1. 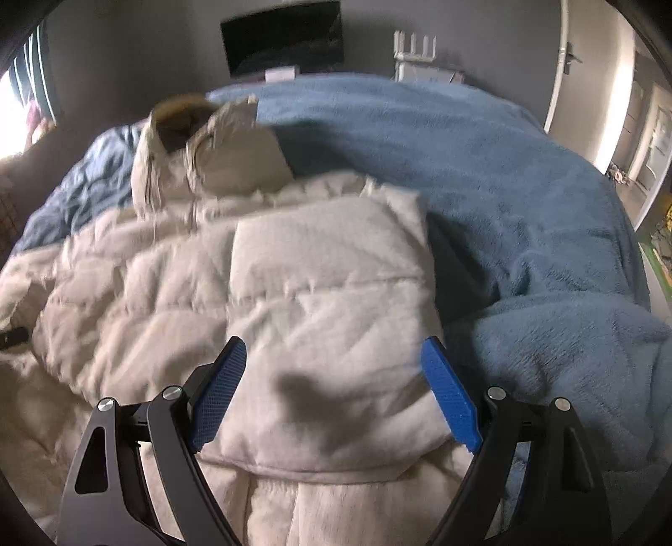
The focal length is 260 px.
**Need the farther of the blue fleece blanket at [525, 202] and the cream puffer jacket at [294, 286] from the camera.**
blue fleece blanket

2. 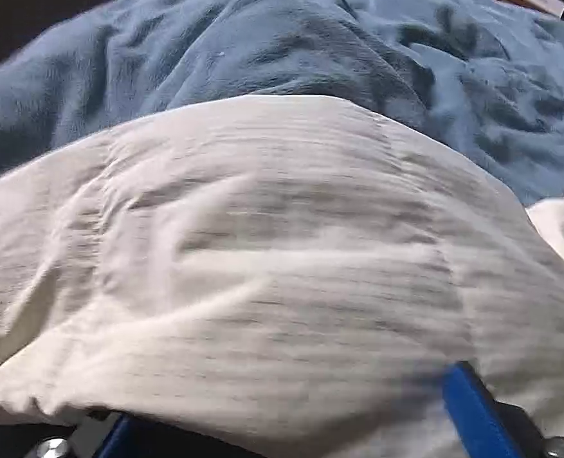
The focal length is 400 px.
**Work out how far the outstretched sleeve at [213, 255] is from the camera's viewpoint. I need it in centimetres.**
13.3

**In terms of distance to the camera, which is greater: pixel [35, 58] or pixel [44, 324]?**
pixel [35, 58]

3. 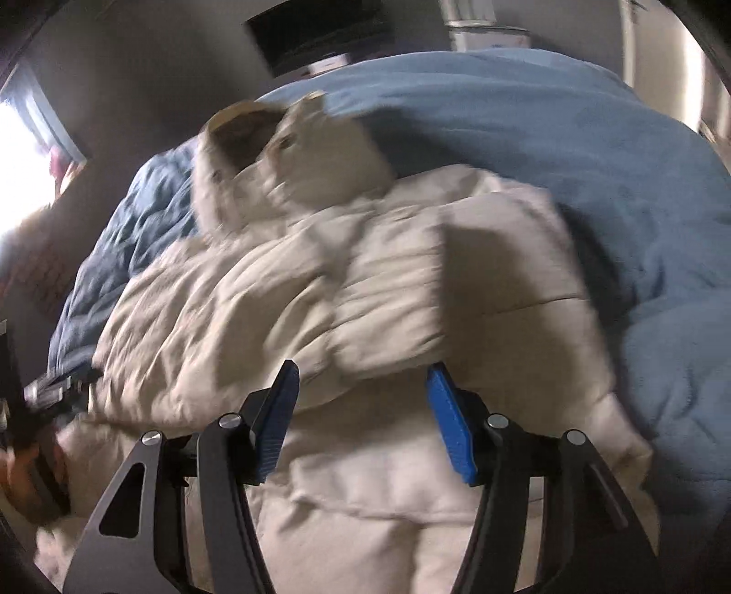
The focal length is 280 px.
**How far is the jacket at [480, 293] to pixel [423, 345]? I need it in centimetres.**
6.0

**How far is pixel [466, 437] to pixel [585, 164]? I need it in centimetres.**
32.1

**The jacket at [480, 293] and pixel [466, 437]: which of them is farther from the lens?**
jacket at [480, 293]

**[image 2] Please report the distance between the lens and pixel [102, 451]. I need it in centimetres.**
7.0

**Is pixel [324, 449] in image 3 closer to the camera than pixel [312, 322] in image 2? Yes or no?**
No

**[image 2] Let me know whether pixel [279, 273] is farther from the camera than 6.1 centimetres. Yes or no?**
Yes

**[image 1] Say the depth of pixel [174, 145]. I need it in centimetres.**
29.5

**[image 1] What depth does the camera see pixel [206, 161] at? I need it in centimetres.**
23.1

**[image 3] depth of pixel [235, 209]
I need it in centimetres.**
26.1

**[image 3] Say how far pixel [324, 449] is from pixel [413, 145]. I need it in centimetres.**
33.8

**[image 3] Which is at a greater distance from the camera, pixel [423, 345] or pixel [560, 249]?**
pixel [560, 249]

